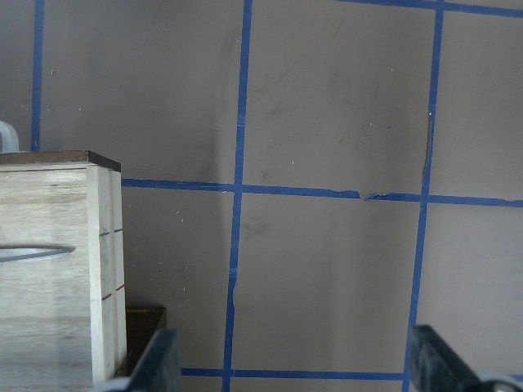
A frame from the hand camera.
[INFO] the white handle near (10, 138) ahead of fingertips along the tool axis (inches): 6.4
[INFO] axial distance tip to the blade near (24, 253) (inches): 7.1
[INFO] L/R of the white handle near (10, 138) w.r.t. gripper: left
[INFO] sideways move to the blade near (24, 253) (inches): 9.0 left
[INFO] Cam view up-or-down from the gripper axis for the white handle near (10, 138): up
